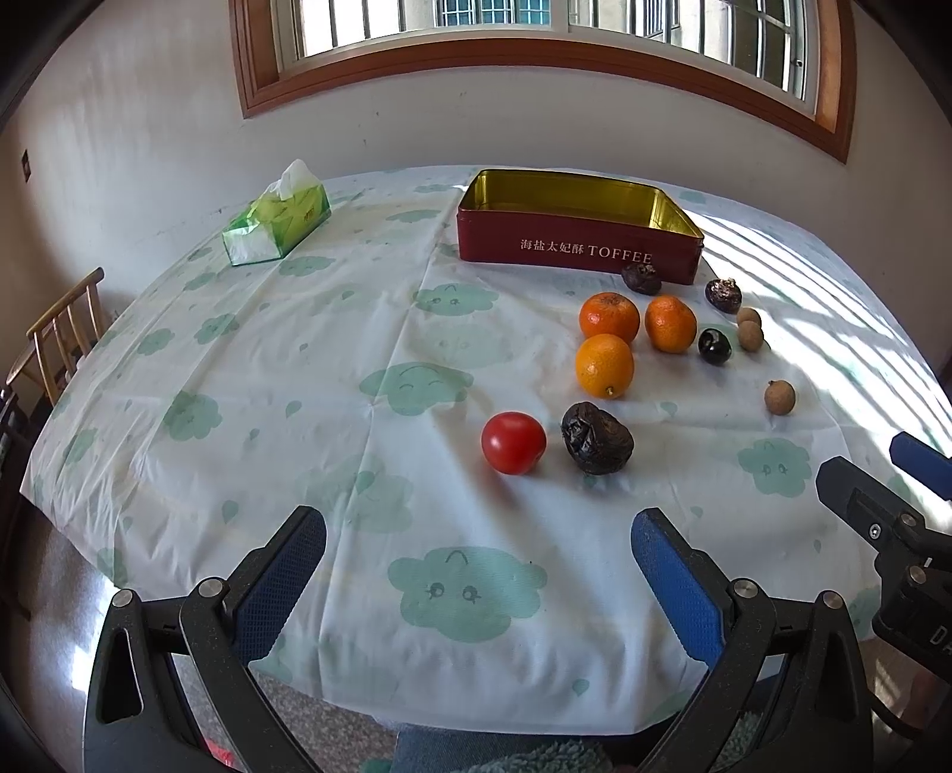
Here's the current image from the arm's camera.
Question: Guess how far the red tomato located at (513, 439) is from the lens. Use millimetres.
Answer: 166 mm

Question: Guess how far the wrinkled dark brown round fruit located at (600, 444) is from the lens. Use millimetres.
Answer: 159 mm

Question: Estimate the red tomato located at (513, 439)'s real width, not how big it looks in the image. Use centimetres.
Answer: 3.1 cm

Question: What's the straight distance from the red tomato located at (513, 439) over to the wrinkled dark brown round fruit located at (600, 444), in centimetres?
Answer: 4.0 cm

